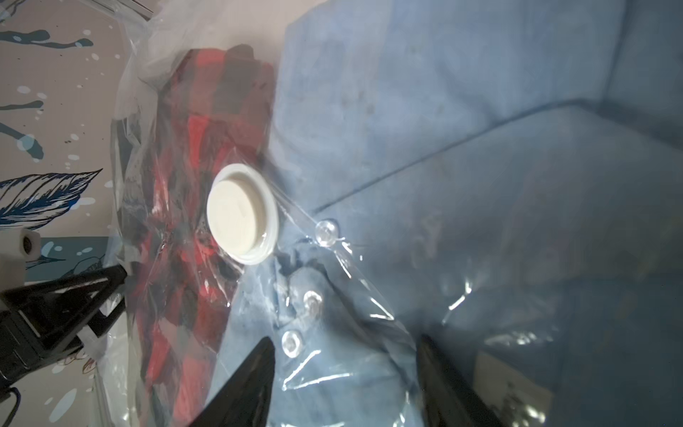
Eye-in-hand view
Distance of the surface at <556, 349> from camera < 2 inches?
no
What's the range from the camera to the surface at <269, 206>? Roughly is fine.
5 inches
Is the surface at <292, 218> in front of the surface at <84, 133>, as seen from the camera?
yes
